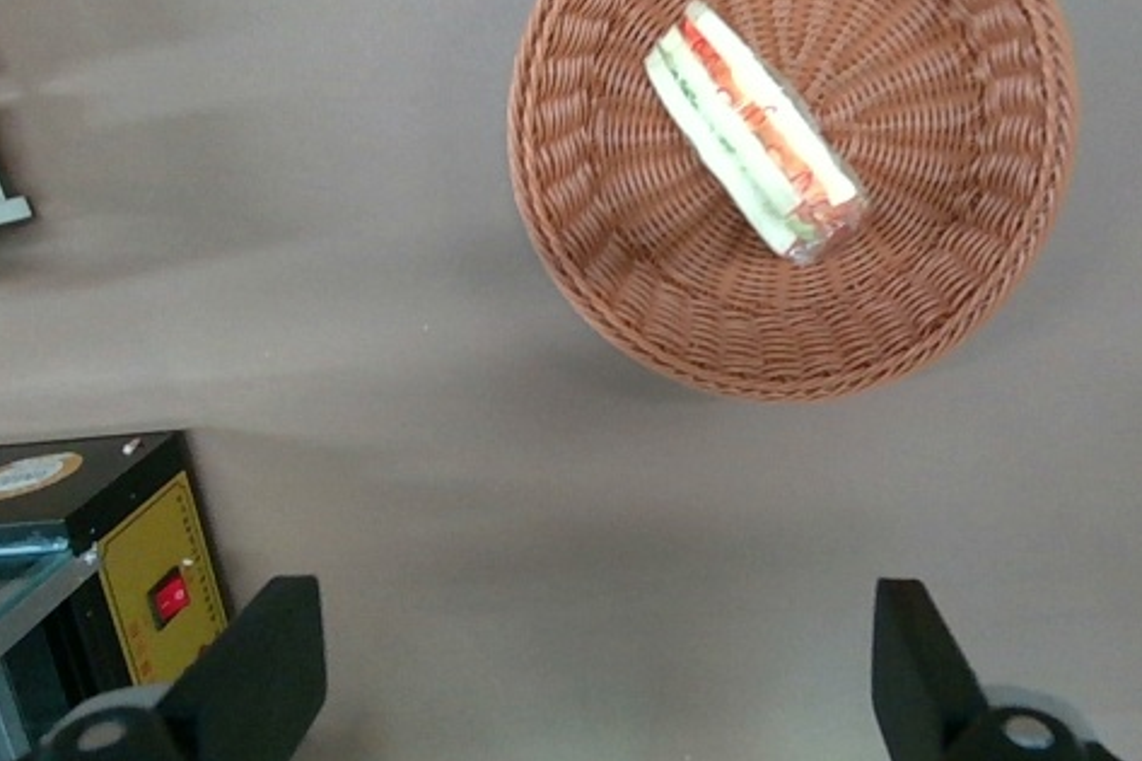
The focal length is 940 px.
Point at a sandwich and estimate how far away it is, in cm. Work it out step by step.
Pixel: (754, 134)
Edges: (705, 165), (795, 97)
Size in pixels = √((795 - 705)² + (165 - 97)²) = 113 px
Real size ≈ 5.4 cm
Distance = focal length × real size / size in pixels = 940 × 5.4 / 113 = 44.9 cm
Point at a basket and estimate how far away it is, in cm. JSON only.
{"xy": [624, 257], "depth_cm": 54.2}
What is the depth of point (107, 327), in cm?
58.3
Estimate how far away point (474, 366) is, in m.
0.582
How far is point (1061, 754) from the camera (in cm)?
10.0
